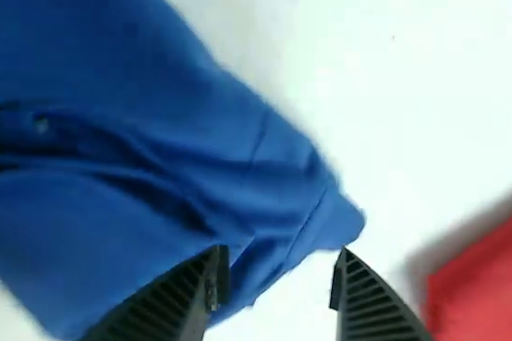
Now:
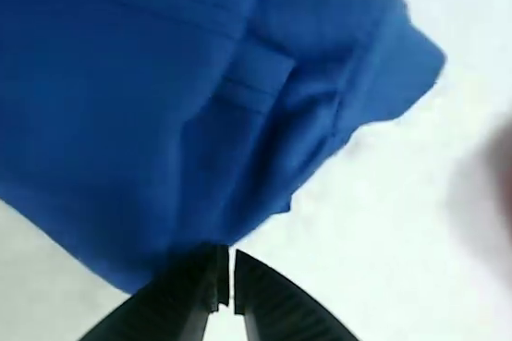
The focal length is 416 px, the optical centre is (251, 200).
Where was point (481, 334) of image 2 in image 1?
out of view
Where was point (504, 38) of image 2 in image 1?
[418, 197]
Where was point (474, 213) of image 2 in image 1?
hidden
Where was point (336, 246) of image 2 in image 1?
[286, 332]
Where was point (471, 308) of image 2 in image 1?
out of view
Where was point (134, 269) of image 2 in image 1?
hidden
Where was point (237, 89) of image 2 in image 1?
[220, 223]
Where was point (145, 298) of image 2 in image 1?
on the gripper
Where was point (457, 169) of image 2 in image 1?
hidden
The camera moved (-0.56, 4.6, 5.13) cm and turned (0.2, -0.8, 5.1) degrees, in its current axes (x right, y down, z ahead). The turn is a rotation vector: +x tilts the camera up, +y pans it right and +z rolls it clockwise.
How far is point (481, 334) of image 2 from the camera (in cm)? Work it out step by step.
Same point in image 1: out of view, so can't triangulate
Depth ≈ 16.4 cm
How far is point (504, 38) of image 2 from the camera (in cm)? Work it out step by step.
Same point in image 1: (418, 197)
Lens distortion: small
Corrected for the turn = (418, 197) rotated by (-0.2, 0.8, -5.1) degrees = (424, 183)
Parallax in y = 183 - 38 = 145 px
Pixels from centre = 183 - 200 = -17 px
Depth = (focal length · move down - pixels from centre · move ahead) / parallax = (416 · 4.6 - (-17) · 5.13) / 145 = (1913.6 - (-87.21)) / 145 = 2000.81 / 145 = 13.8 cm
